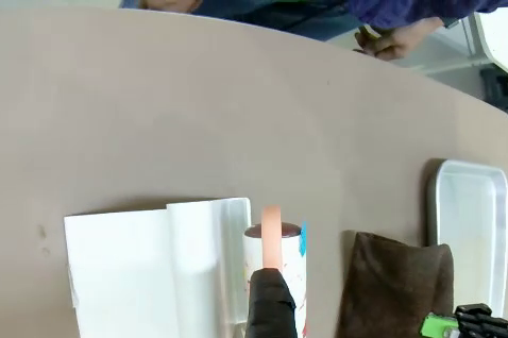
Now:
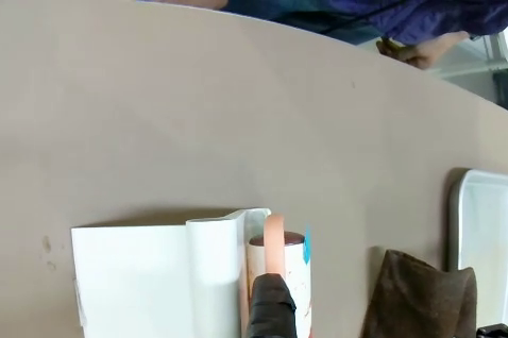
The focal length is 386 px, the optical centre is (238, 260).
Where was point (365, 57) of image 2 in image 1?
[339, 55]
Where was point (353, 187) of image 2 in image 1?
[330, 177]
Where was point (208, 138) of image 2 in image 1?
[190, 133]
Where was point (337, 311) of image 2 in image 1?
[318, 296]
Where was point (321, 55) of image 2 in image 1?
[296, 54]
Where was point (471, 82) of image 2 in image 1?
[456, 78]
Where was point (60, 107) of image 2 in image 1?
[53, 107]
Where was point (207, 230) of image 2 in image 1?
[186, 210]
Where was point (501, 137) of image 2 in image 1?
[480, 129]
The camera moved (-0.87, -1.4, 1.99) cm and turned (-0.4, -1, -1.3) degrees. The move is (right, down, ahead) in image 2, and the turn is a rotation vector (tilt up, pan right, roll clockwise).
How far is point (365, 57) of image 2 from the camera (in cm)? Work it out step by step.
Match in image 1: (339, 55)
Lens distortion: too large to triangulate
Estimated depth ≈ 34.1 cm
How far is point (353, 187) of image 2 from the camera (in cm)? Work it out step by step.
Match in image 1: (330, 177)
Lens distortion: too large to triangulate
Estimated depth ≈ 35.1 cm
